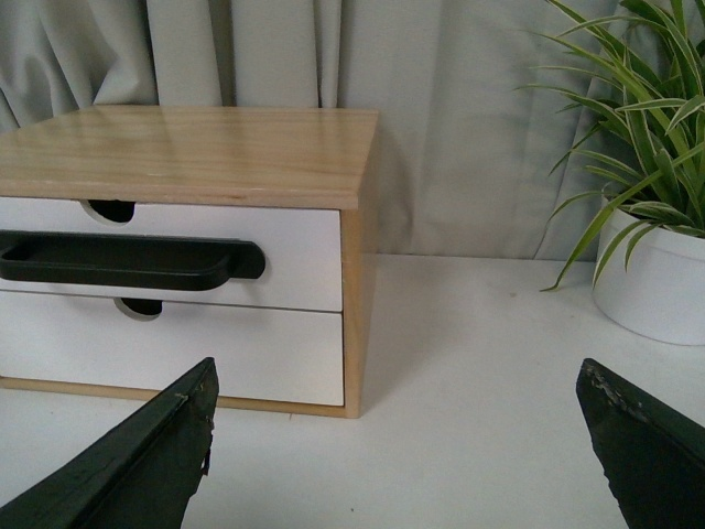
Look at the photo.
Q: how far away is point (x=548, y=305) from the camera in this shot
(Unit: millimetres) Reply in plain English.
A: Estimated at 532 mm.
Q: If you measured from the camera, how much farther would point (x=468, y=163) be than point (x=337, y=213) in millimetres? Reply in plain English.
A: Close to 278 mm.
Q: Does point (x=64, y=320) appear deeper in the image than point (x=620, y=153)?
A: no
